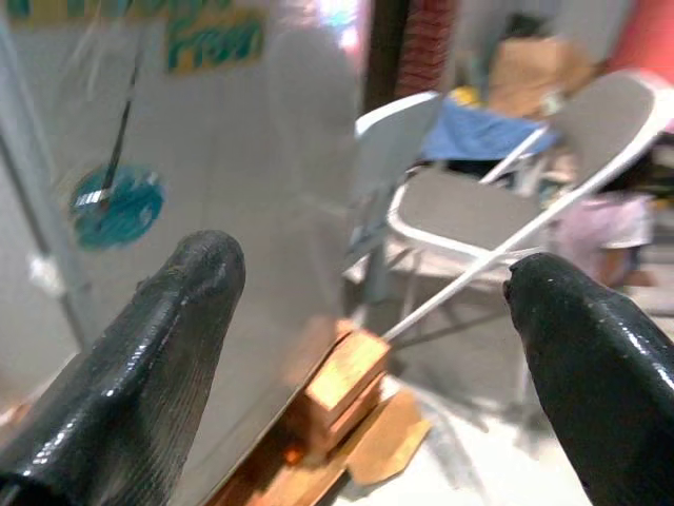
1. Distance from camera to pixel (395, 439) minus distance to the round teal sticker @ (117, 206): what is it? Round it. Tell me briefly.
58 centimeters.
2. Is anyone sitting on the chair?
No, nobody is sitting there.
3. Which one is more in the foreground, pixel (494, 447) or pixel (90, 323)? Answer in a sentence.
It looks like pixel (90, 323) is nearer.
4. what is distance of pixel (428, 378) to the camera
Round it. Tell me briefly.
Roughly 107 centimeters.
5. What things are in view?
Two black gripper fingers, a shiny grey panel, a folding chair, a blue cloth, wooden-looking pieces and assorted clutter are in view.
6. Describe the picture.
A blurry view past two black gripper fingers shows a shiny grey panel with a teal round shape on the left, brown blocky pieces at its base, and a grey folding chair in front of a cluttered area.
